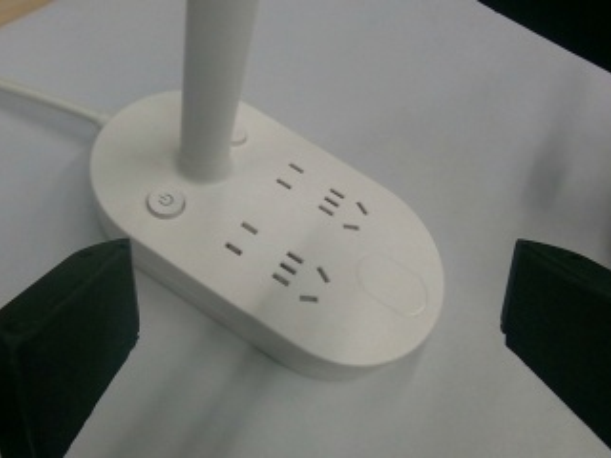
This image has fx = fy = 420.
- how much further is the round power button located at 165,201 than the surface at 590,325 from the cam
In centimetres, please.
- 10.2cm
- How far from the camera would you say the post located at 209,86 is in centimetres?
- 14.5cm
- What's the distance from my viewpoint to the surface at 331,266 in centimetres?
- 18.7cm
- From the camera's point of view, which is nearer: the surface at 199,29 or the surface at 167,434?
- The surface at 199,29
